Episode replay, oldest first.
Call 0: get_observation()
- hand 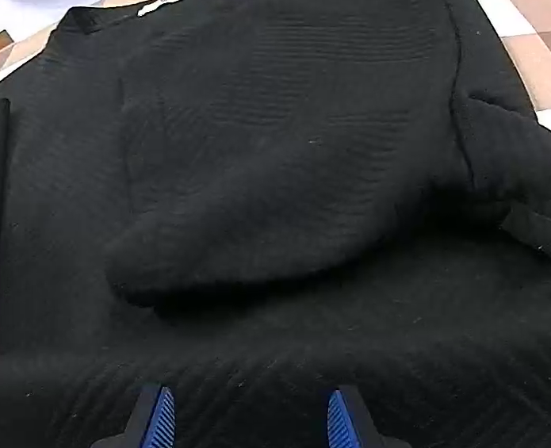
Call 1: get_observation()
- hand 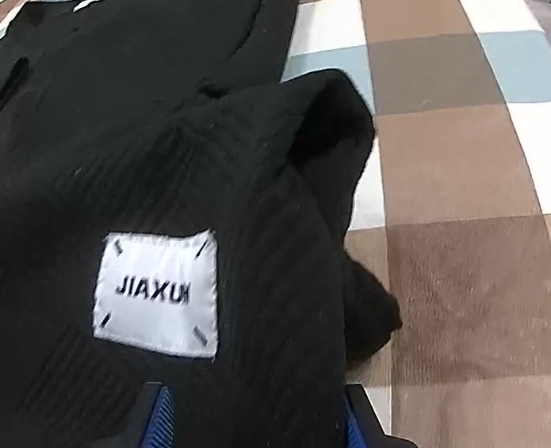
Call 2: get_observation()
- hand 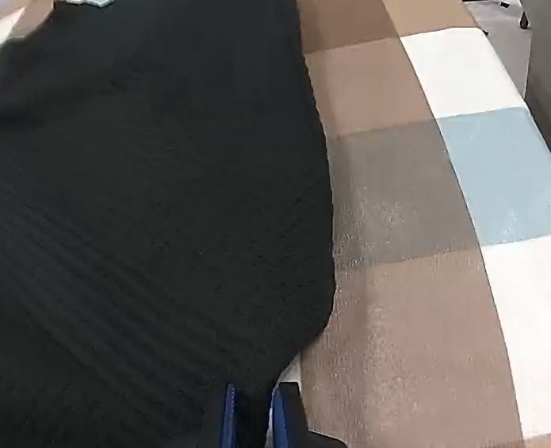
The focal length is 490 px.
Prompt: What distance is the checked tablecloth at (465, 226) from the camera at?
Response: 17.1 centimetres

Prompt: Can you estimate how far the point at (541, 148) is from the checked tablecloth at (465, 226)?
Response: 5.6 centimetres

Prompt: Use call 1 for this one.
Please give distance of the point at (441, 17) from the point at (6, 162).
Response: 30.5 centimetres

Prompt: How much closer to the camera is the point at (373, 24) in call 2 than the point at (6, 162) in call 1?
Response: 4.5 centimetres

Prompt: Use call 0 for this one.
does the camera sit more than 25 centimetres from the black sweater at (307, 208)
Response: No

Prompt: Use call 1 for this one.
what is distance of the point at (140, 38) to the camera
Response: 34.7 centimetres

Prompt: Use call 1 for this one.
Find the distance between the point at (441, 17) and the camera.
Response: 27.4 centimetres

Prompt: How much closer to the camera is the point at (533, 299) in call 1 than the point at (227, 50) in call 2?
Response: 9.6 centimetres

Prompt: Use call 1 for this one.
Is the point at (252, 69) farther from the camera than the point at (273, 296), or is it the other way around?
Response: The point at (252, 69)

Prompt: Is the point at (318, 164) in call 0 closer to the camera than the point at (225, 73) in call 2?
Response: Yes

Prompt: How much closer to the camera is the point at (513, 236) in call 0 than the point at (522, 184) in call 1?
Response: 2.9 centimetres

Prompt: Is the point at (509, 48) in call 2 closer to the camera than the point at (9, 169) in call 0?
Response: No

